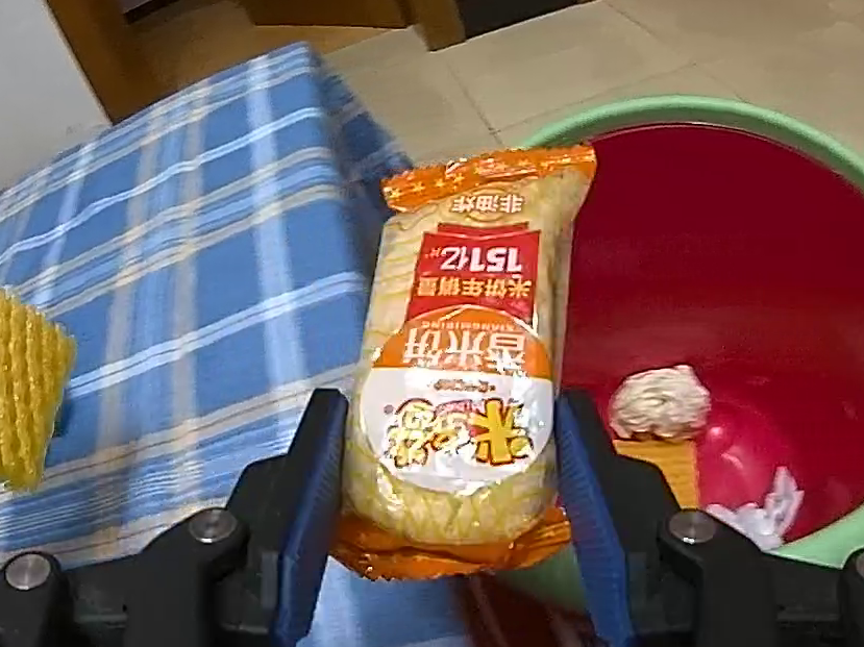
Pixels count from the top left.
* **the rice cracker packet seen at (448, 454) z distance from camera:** 0.107 m
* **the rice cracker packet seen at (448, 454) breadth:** 0.037 m
